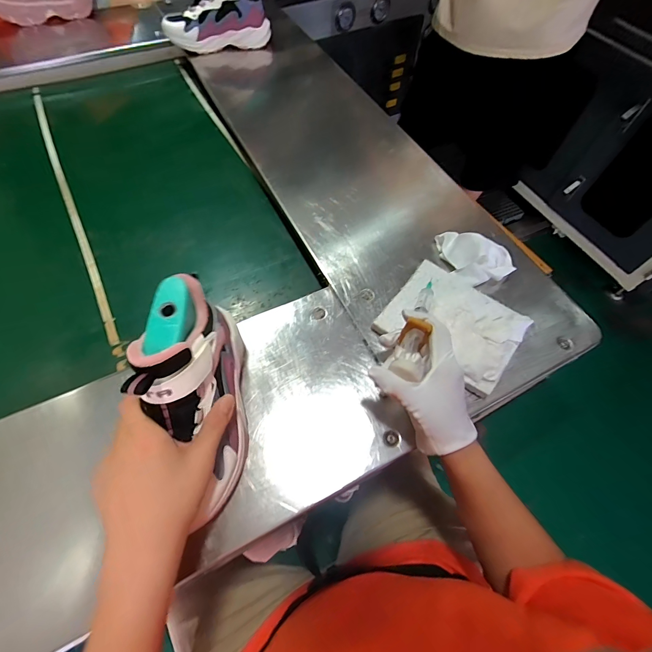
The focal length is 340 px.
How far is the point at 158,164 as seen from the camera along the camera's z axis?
2.115 feet

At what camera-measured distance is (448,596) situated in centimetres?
26.8

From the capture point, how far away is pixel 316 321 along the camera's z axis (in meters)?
0.450

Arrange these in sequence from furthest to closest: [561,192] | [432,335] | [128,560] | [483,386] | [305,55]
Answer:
[561,192] → [305,55] → [483,386] → [432,335] → [128,560]

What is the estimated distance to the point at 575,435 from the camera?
3.168 ft

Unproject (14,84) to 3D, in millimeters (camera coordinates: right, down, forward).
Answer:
(-686, -531, 746)

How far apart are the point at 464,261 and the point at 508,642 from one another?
1.298 ft

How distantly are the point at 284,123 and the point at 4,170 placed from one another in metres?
0.729

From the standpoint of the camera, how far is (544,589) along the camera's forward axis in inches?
12.50

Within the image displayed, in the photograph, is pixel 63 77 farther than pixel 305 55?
No

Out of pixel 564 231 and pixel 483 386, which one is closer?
pixel 483 386

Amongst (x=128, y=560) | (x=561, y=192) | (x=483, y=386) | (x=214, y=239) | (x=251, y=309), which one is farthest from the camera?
(x=561, y=192)

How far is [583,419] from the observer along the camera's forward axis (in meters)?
0.946

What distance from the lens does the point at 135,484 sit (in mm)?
254

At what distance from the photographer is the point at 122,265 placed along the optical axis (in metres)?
0.521

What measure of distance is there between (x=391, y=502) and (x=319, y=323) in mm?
312

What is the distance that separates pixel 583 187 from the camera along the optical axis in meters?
1.372

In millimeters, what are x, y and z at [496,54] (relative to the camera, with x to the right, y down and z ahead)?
(414, -659, 822)

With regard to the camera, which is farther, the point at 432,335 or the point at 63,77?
the point at 63,77

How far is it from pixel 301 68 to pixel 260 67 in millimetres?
176

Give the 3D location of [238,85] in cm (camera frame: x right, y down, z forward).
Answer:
(-21.3, -58.5, 82.3)

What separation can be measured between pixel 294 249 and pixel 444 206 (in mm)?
277

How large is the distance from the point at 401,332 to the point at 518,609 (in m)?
0.244
